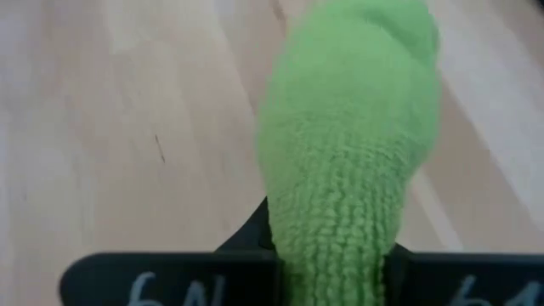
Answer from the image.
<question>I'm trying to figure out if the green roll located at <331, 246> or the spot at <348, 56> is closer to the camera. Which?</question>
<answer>green roll located at <331, 246></answer>
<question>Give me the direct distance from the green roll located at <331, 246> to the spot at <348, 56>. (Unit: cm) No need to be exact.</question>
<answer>6</answer>
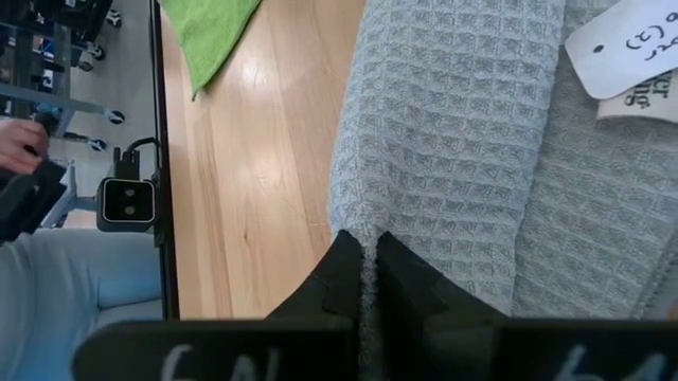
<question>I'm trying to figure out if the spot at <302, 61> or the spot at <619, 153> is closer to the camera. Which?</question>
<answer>spot at <619, 153></answer>
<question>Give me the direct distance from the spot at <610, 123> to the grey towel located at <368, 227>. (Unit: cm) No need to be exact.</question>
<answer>8</answer>
